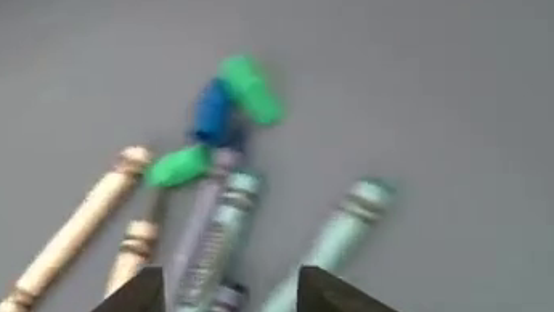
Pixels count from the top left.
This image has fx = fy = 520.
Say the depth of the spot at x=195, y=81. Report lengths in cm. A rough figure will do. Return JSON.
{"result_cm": 19}

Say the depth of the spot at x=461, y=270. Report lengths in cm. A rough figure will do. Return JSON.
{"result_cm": 16}

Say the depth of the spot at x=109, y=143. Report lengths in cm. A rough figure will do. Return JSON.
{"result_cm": 18}

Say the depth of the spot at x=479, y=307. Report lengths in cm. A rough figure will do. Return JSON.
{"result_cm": 15}

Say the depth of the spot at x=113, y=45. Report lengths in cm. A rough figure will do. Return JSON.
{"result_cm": 20}

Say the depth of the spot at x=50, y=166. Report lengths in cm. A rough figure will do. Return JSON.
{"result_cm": 19}

